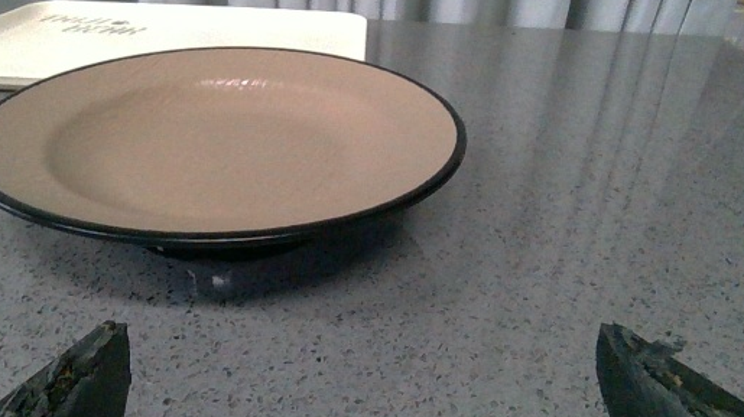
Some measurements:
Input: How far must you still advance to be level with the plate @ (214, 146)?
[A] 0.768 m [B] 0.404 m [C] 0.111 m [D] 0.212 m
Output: [D] 0.212 m
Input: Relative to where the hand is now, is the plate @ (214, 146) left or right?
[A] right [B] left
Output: [B] left
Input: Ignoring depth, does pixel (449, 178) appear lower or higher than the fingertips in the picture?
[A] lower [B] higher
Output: [B] higher
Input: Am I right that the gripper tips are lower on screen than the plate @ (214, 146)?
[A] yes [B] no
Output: [A] yes
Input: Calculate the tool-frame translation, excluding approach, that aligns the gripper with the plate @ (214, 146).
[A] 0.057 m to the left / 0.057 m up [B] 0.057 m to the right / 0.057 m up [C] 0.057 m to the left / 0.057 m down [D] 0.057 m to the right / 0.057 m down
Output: [C] 0.057 m to the left / 0.057 m down
